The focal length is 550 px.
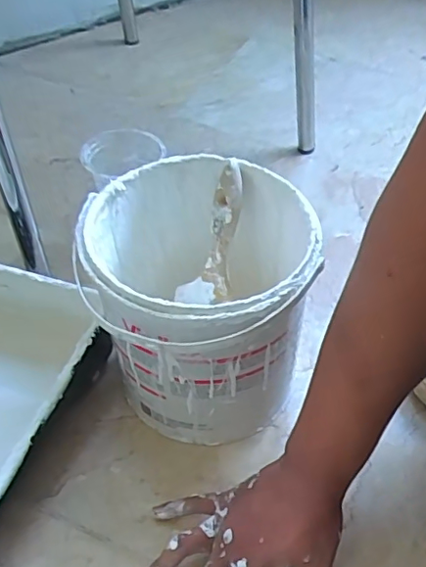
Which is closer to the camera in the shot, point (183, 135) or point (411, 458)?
point (411, 458)

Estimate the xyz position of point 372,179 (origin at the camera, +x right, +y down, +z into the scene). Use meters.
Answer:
(0.229, -0.144, 0.801)

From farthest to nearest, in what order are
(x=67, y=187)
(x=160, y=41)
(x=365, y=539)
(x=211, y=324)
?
(x=160, y=41) > (x=67, y=187) > (x=365, y=539) > (x=211, y=324)

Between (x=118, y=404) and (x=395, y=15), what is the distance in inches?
39.47

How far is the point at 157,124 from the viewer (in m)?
0.886

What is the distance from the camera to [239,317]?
1.249ft

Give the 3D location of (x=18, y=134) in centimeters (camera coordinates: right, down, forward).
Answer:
(-26.3, -19.6, 83.1)

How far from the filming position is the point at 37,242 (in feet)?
2.134

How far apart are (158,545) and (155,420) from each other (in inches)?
4.61

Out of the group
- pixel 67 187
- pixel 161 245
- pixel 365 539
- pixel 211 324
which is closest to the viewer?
pixel 211 324

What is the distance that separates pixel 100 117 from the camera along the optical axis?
2.911 feet

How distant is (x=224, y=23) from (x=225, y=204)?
0.749m

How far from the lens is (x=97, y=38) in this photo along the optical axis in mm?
1044

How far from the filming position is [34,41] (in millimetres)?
1019

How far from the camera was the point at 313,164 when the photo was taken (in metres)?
0.820

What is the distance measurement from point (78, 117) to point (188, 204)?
0.436m

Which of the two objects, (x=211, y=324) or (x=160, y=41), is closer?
(x=211, y=324)

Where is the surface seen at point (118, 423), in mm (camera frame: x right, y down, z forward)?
(-90, 136, 525)

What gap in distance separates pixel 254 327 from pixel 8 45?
80.9cm

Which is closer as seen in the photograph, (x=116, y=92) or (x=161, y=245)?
(x=161, y=245)

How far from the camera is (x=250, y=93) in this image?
946mm

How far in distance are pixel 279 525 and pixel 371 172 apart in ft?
1.874

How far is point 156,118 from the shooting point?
90.2 cm
